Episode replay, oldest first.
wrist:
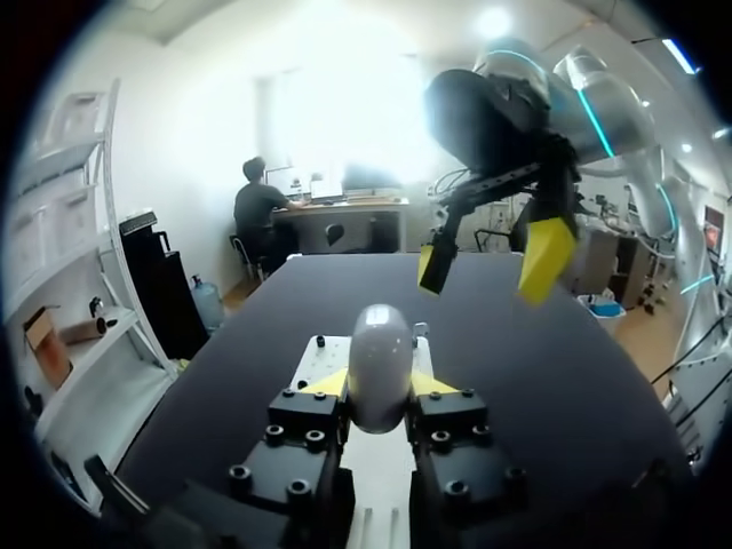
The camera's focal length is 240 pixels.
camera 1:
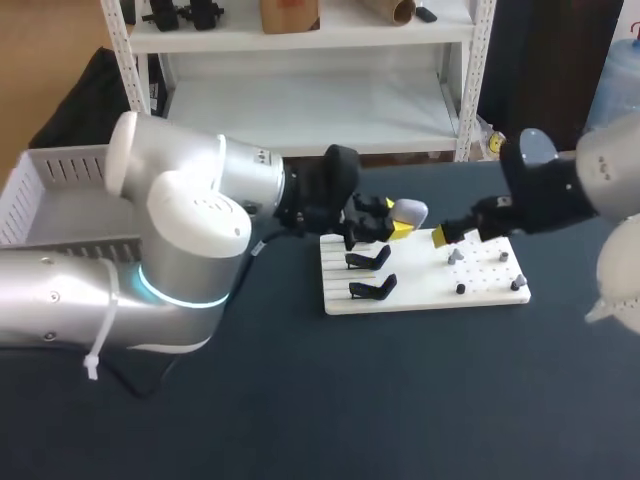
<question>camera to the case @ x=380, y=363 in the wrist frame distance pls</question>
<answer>approx. 7.3 cm</answer>
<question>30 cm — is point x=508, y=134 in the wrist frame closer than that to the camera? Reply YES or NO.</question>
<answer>YES</answer>
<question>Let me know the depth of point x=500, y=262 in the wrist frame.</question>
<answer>approx. 56.1 cm</answer>
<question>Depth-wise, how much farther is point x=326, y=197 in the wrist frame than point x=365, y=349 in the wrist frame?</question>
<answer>approx. 218.8 cm</answer>
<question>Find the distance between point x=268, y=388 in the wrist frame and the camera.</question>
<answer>approx. 23.8 cm</answer>
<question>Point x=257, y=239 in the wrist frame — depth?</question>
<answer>approx. 177.8 cm</answer>
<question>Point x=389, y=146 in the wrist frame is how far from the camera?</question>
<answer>approx. 226.8 cm</answer>
